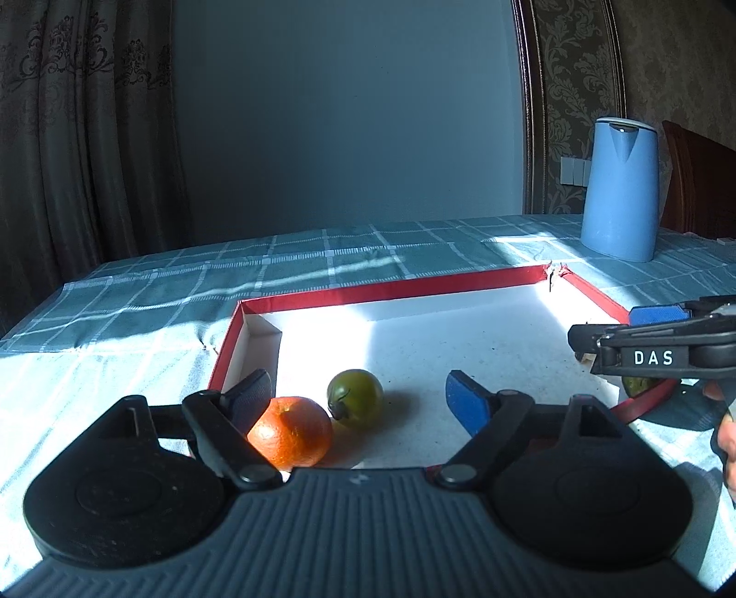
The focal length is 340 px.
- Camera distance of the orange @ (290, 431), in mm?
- Seen from the camera, the orange @ (290, 431) lies at a depth of 156 millimeters.
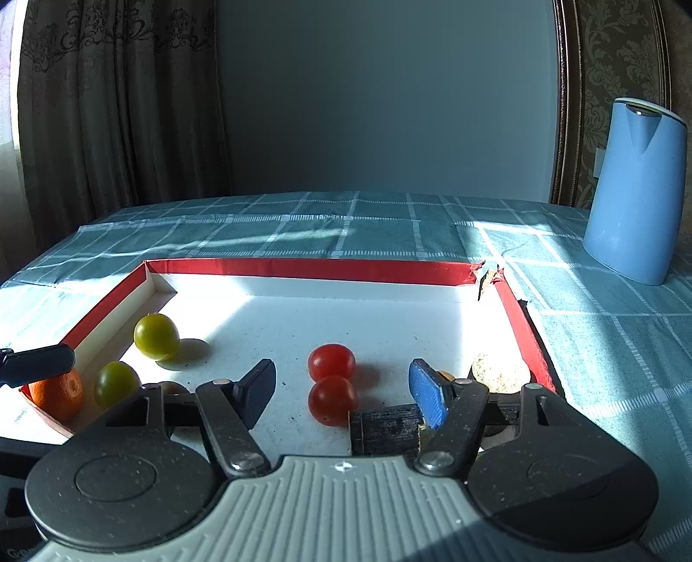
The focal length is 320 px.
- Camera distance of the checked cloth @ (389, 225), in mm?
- Seen from the camera, the checked cloth @ (389, 225) lies at a depth of 425 millimeters.
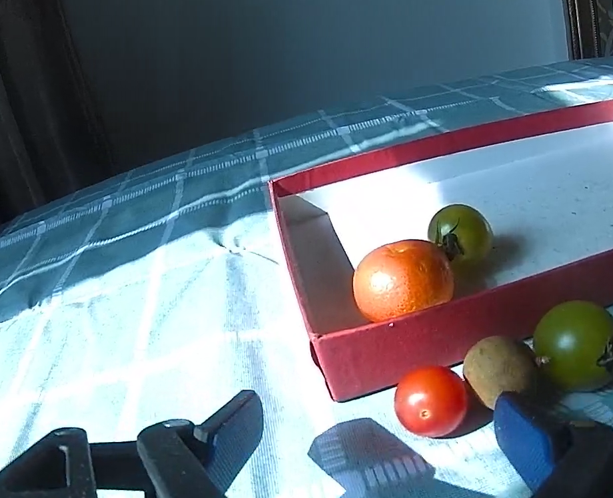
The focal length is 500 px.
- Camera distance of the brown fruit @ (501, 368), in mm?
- Seen from the camera, the brown fruit @ (501, 368) lies at a depth of 153 millimeters.
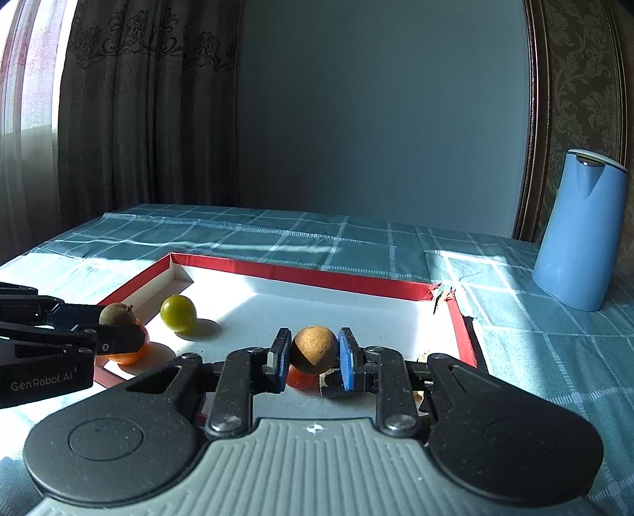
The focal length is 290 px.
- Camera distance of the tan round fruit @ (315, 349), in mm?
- Seen from the camera, the tan round fruit @ (315, 349) lies at a depth of 124 millimeters.
